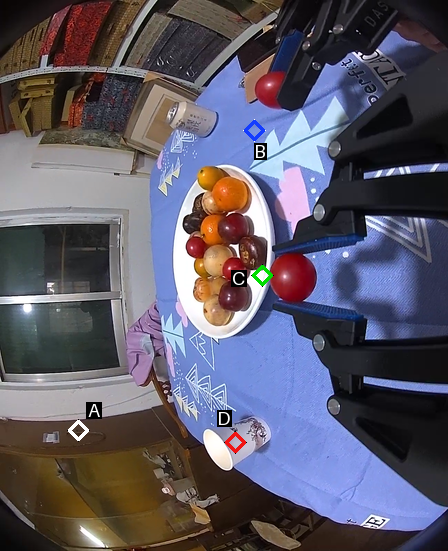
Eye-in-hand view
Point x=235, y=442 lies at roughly 22.0 centimetres from the camera.
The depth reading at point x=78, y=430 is 74.2 centimetres.
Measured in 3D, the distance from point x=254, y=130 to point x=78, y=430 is 149.2 centimetres.
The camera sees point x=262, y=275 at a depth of 25.4 centimetres.
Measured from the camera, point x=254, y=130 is 26.2 centimetres away.
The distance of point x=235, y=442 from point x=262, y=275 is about 22.6 centimetres.
